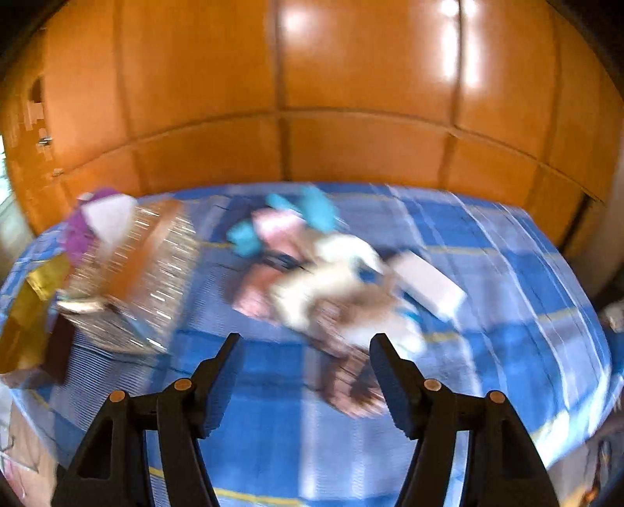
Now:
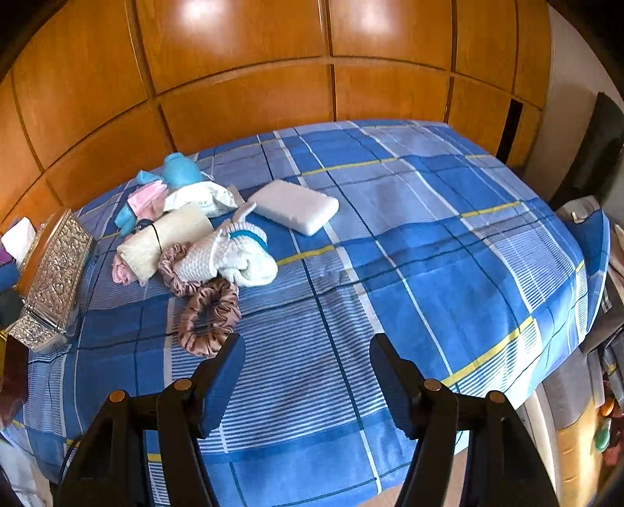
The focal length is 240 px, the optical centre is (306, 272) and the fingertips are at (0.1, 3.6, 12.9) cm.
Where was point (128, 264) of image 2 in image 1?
[274, 305]
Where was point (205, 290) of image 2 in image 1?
[361, 355]
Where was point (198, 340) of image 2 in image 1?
[352, 402]
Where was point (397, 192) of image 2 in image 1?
[499, 291]
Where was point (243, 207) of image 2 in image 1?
[389, 276]
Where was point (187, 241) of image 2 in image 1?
[339, 298]
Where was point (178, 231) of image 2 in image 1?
[332, 285]
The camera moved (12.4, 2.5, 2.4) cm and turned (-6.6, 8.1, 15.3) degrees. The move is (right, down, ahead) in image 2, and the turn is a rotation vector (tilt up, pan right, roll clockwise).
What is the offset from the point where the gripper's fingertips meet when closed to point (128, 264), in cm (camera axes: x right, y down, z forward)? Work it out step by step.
In image 1: (274, 305)
Lens distortion: too large to triangulate
Estimated depth ~ 18.8 cm
Right of the camera ~ -17.4 cm
Down from the camera ~ -0.8 cm
Offset = (right, down, depth) - fingertips = (-17.4, -0.8, 18.8) - (0.1, 3.6, 12.9) = (-17.5, -4.4, 5.9) cm
If I closed now, would that point be between the fingertips? no
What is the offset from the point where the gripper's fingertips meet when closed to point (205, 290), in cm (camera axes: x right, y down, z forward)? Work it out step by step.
In image 1: (361, 355)
Lens distortion: too large to triangulate
Estimated depth ~ 19.4 cm
Right of the camera ~ -8.7 cm
Down from the camera ~ 1.5 cm
Offset = (right, down, depth) - fingertips = (-8.7, 1.5, 19.4) - (0.1, 3.6, 12.9) = (-8.8, -2.1, 6.5) cm
If I closed now, would that point be between the fingertips? no
